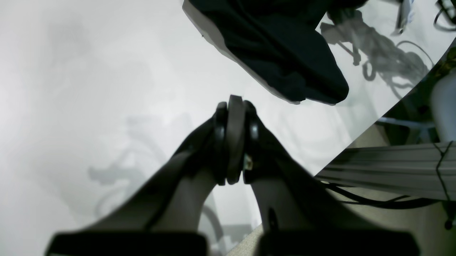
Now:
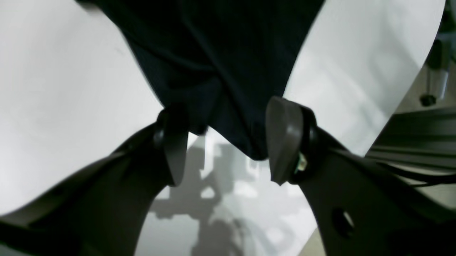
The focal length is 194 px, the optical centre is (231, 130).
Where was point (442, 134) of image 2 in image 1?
[382, 158]
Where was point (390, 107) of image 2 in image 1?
[355, 135]
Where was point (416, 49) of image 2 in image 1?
[378, 107]
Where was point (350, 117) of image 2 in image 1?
[329, 132]
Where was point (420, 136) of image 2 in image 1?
[369, 159]
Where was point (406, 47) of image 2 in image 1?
[372, 103]
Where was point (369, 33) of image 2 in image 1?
[352, 86]
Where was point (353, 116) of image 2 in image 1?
[331, 132]
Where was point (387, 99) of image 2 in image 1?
[354, 130]
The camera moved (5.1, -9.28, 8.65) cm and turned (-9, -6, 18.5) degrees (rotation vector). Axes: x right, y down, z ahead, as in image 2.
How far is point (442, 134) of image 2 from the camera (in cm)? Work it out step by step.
Match in image 1: (382, 158)
Lens distortion: small
With the camera's turn undone = (382, 158) rotated by (9, 6, -18.5) degrees = (415, 71)
Parallax in y = 71 - 134 = -63 px
Pixels from centre = 71 - 130 = -59 px
Depth = (focal length · move down - pixels from centre · move ahead) / parallax = (194 · (-9.28) - (-59) · 8.65) / (-63) = (-1800.32 - (-510.35)) / (-63) = -1289.97 / (-63) = 20.5 cm
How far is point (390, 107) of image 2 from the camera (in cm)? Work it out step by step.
Match in image 1: (355, 135)
Lens distortion: small
With the camera's turn undone = (355, 135) rotated by (9, 6, -18.5) degrees = (379, 57)
Parallax in y = 57 - 107 = -50 px
Pixels from centre = 57 - 130 = -73 px
Depth = (focal length · move down - pixels from centre · move ahead) / parallax = (194 · (-9.28) - (-73) · 8.65) / (-50) = (-1800.32 - (-631.45)) / (-50) = -1168.87 / (-50) = 23.4 cm
